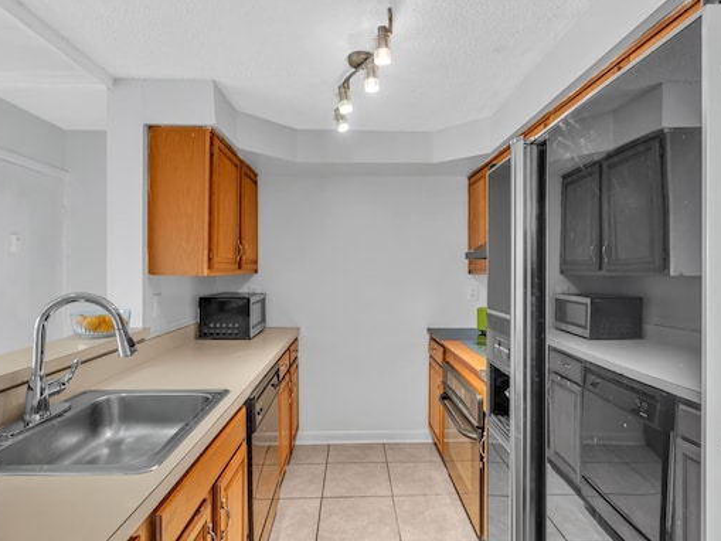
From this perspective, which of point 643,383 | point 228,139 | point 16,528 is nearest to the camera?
point 643,383

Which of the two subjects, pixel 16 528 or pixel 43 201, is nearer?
pixel 16 528

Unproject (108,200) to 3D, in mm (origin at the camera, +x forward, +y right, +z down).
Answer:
(2471, -1332, -370)

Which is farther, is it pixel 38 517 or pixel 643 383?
pixel 38 517

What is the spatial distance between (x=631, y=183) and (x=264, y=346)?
2522 millimetres

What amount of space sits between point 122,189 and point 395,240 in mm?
2071

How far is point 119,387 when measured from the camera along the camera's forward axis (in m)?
1.91

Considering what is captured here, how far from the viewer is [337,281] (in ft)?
12.5

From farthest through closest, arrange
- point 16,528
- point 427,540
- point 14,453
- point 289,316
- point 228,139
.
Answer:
point 289,316
point 228,139
point 427,540
point 14,453
point 16,528

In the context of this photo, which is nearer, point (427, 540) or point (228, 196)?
point (427, 540)

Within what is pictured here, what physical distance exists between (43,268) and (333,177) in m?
2.13

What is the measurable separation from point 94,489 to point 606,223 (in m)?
1.16

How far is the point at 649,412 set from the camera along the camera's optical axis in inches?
24.3

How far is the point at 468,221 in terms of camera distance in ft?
12.5

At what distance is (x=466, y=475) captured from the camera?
2448 mm

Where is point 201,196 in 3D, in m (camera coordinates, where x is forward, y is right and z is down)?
(2.55, -0.87, -0.41)

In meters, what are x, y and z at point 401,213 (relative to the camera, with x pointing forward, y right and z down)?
(3.83, 0.34, -0.47)

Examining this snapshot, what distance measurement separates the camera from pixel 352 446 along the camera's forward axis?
12.1 feet

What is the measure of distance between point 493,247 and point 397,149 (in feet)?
7.39

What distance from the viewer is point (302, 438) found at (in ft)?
12.3

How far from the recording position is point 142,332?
7.75ft

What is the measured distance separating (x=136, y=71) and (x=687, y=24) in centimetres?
253

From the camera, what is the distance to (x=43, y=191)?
2.98m
